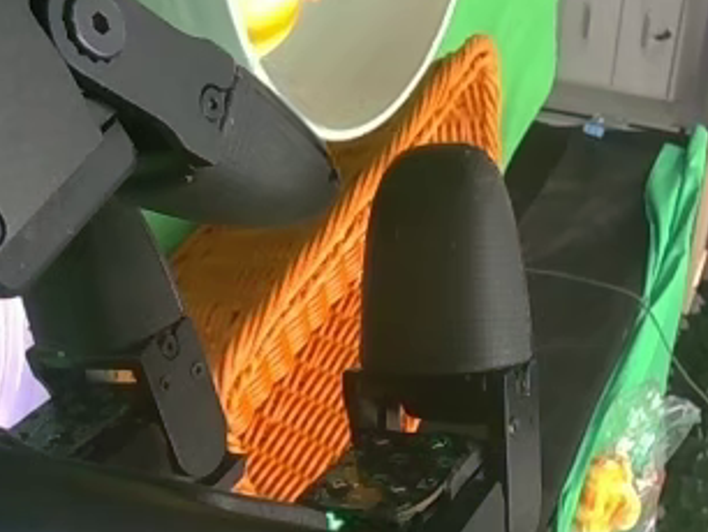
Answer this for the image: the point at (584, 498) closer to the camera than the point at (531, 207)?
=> Yes.
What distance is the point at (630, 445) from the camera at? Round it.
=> ~112 centimeters.
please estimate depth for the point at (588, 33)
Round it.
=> ~224 centimeters.
